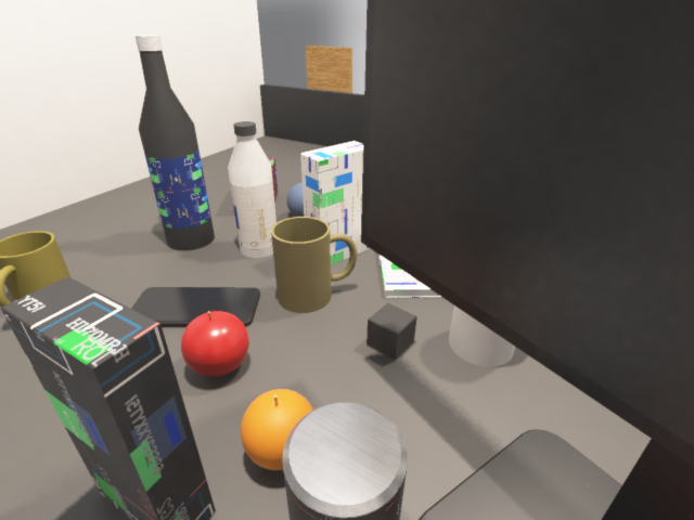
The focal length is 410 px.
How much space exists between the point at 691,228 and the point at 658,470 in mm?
137

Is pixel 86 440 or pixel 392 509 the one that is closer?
pixel 392 509

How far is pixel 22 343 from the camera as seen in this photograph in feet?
0.80

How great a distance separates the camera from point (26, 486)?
335 millimetres

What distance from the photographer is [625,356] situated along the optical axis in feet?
0.68

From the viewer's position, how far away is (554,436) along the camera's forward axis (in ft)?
1.20

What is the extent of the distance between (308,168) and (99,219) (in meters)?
0.45

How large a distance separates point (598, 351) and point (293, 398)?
0.23 metres

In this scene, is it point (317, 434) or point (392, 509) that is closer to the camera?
point (392, 509)

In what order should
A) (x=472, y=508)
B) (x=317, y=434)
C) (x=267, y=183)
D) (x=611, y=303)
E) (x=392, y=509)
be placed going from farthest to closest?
(x=267, y=183) → (x=472, y=508) → (x=317, y=434) → (x=392, y=509) → (x=611, y=303)

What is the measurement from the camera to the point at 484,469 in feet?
1.11

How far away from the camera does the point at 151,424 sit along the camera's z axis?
236 mm

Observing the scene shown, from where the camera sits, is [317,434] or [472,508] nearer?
[317,434]

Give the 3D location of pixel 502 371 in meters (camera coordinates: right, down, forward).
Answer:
(0.167, 0.120, 0.445)

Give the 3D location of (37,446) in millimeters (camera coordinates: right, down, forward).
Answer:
(-273, 165, 365)

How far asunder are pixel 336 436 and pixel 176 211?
48.5cm

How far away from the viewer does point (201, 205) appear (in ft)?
2.11

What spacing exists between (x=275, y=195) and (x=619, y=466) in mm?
690

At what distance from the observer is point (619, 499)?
24.4 cm

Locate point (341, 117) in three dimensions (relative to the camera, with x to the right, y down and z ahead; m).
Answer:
(-0.016, -0.380, 1.103)

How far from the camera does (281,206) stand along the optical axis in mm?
811

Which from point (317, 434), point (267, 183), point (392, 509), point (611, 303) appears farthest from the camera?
point (267, 183)

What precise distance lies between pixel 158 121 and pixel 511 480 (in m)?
0.58
